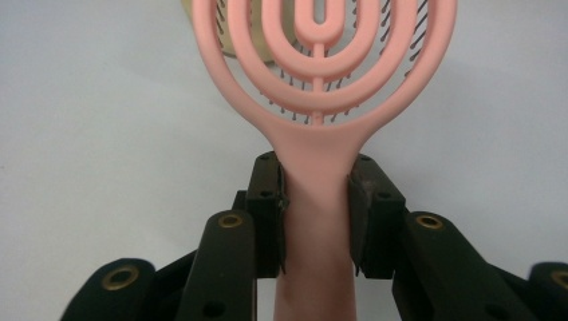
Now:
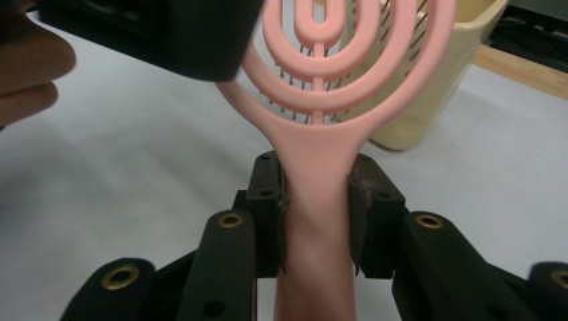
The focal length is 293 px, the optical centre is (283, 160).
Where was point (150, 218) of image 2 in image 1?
[12, 192]
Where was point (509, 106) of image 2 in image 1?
out of view
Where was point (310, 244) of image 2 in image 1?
moved
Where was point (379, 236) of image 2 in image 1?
on the gripper
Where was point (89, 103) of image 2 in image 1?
out of view
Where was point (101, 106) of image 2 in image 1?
out of view
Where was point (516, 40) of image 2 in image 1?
out of view
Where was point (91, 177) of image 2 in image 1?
out of view
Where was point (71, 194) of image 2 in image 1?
out of view
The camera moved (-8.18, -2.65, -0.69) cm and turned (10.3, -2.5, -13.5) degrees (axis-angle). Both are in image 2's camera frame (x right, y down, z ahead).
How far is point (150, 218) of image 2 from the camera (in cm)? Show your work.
In image 1: (12, 192)
Lens distortion: small
Without the rotation = (12, 192) rotated by (-10.3, 2.5, 13.5) degrees = (25, 182)
Disparity in x = 25 − 150 = -125 px
Pixels from centre = 25 − 283 = -258 px
Depth = (focal length × move right − pixels from centre × move ahead) ÷ disparity = (293 × (-8.18) − (-258) × (-0.69)) ÷ (-125) = (-2396.74 − 178.02) ÷ (-125) = -2574.76 ÷ (-125) = 20.6 cm
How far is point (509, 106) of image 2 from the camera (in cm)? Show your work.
In image 1: out of view, so can't triangulate
Depth ≈ 28.4 cm
